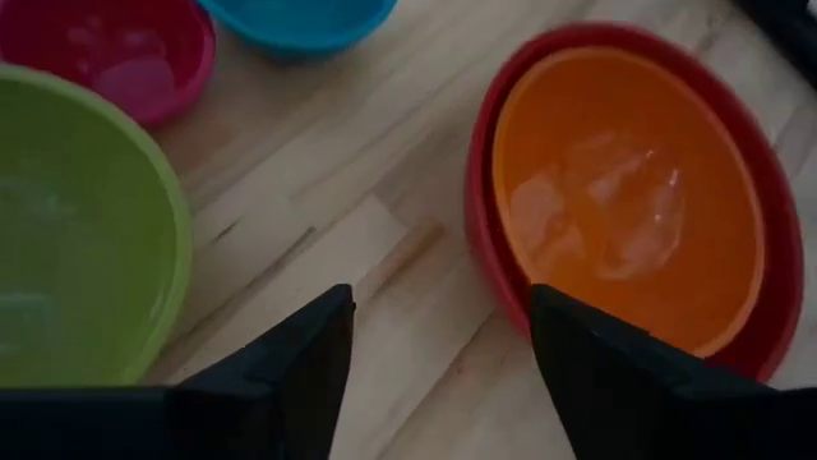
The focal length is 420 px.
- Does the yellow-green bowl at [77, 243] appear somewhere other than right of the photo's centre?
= yes
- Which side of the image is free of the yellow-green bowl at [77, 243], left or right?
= right
